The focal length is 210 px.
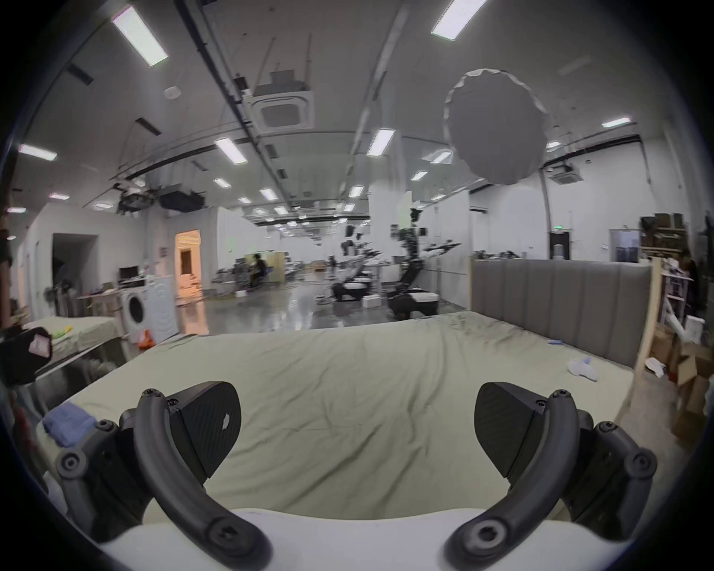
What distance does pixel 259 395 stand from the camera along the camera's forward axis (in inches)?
20.75

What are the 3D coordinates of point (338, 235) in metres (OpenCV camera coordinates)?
(-0.766, -2.052, 8.471)

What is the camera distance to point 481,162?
1216mm

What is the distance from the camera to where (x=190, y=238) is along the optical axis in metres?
6.13

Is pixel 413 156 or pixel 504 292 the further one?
pixel 413 156

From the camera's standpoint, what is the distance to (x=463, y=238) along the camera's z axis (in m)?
2.82

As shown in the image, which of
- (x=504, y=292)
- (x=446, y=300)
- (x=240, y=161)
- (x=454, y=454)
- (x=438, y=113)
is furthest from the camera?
(x=438, y=113)

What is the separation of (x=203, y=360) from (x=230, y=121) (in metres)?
6.68

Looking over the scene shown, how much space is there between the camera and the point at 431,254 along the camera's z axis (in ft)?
8.82

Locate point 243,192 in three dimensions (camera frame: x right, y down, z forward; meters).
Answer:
(-4.654, -3.827, 7.348)

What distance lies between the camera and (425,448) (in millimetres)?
328

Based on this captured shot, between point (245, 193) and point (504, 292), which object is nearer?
point (504, 292)

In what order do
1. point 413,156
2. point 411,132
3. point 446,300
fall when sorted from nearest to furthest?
point 446,300, point 411,132, point 413,156

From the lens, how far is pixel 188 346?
85.6cm

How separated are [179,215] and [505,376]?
9274 mm

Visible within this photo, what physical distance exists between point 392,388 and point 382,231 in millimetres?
6293

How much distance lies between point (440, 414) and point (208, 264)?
8.01 meters

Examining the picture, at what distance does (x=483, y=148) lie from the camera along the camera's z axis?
1118mm

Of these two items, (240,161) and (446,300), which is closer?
(446,300)

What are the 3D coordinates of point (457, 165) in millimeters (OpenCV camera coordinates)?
(4429, -5288, 7652)

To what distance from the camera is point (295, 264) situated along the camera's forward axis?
25.791ft

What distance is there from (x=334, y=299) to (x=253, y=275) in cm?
378.1

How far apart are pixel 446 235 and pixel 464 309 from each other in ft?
4.22
